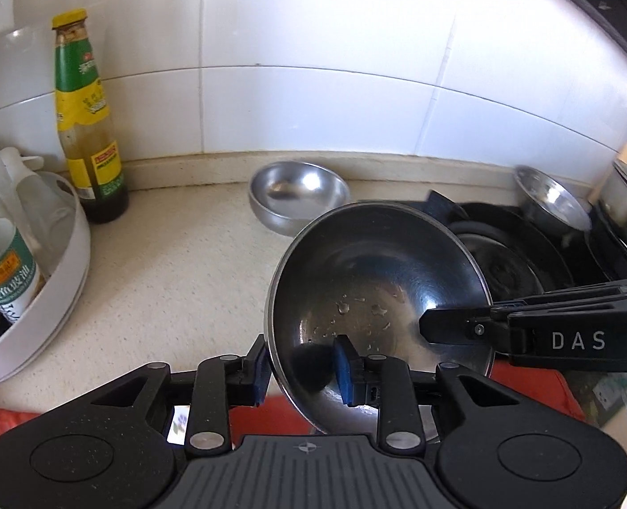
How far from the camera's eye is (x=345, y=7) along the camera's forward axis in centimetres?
31.1

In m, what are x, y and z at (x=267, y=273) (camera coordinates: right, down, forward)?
(-0.048, 0.020, 0.345)

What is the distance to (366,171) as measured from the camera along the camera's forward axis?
48.5cm

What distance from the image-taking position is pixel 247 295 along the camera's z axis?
1.056 feet

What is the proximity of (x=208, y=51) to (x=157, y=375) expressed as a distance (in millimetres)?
368

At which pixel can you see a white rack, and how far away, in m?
(41, 294), 0.214 m

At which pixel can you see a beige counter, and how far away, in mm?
[174, 276], 324 mm

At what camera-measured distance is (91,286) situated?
296 mm

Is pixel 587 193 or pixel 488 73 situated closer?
pixel 488 73

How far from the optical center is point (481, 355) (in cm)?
13.4

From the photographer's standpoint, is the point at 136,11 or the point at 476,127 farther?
the point at 476,127

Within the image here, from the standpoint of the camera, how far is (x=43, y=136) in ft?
1.036

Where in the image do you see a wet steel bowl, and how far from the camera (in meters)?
(375, 294), 0.160 meters

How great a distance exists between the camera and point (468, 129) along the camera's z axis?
0.475 m

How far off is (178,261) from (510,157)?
0.592 meters

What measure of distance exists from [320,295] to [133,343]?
21.2 centimetres

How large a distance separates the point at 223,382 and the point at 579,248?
27.10 inches

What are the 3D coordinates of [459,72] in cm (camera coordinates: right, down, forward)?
(21.3, -26.6, 39.7)

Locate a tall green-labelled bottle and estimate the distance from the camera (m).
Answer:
[86,121], 0.264 m

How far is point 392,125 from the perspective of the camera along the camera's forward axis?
44.9 centimetres

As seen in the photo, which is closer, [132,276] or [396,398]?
[396,398]
